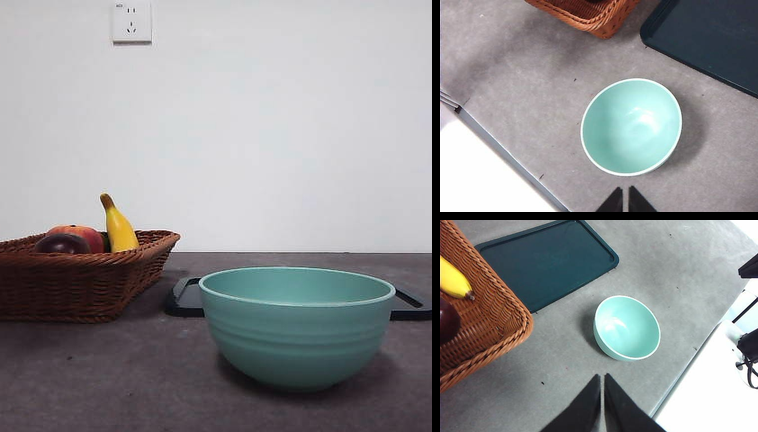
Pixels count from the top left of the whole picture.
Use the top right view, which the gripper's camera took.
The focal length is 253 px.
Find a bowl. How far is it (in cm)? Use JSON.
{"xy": [631, 126], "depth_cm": 34.5}
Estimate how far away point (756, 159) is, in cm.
29.1
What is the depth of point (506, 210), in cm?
36.1
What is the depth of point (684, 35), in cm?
37.1
